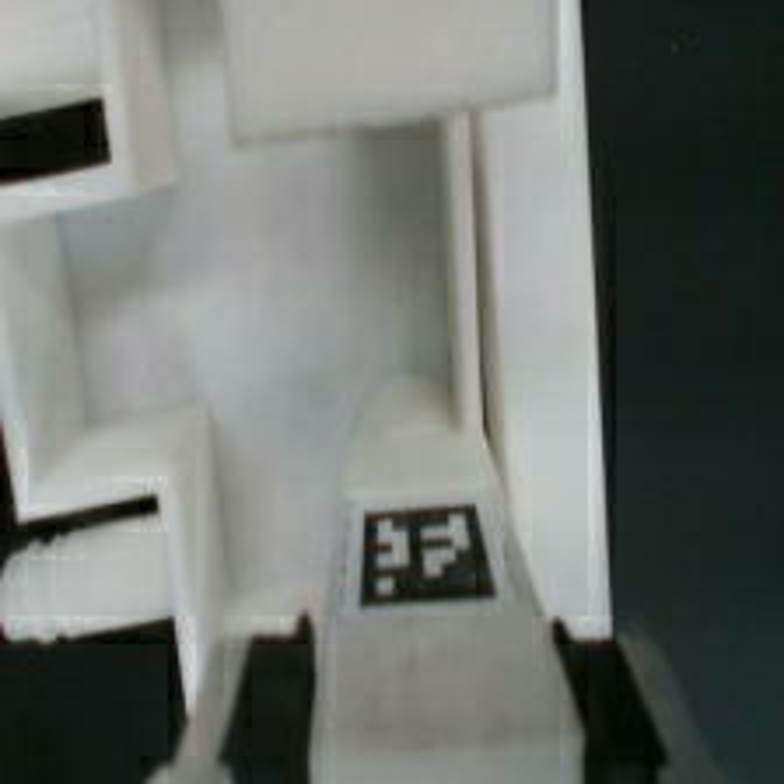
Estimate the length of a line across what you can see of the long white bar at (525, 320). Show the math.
Real size ≈ 2.3 cm
Edges: (485, 323), (597, 317)
Size in the image = √((597 − 485)² + (323 − 317)²) = 112 px
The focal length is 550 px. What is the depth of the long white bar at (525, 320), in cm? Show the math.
Distance = focal length × real size / size in the image = 550 × 2.3 / 112 = 11.3 cm
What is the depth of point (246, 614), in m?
0.144
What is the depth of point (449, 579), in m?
0.082
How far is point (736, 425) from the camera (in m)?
0.148
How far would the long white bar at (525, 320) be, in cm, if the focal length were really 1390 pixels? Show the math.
Distance = focal length × real size / size in the image = 1390 × 2.3 / 112 = 28.5 cm
